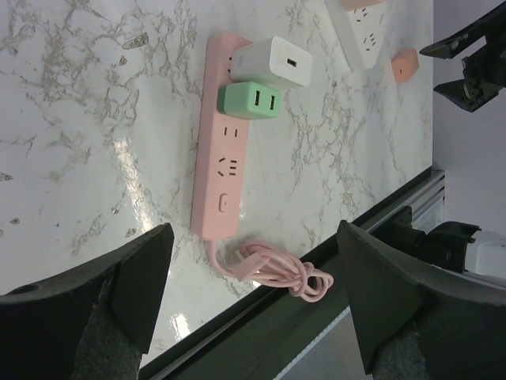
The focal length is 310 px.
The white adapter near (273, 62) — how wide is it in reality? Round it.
4 cm
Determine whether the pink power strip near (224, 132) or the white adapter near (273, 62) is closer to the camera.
the white adapter
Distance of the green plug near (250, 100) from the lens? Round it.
26 cm
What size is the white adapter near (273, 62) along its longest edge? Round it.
8 cm
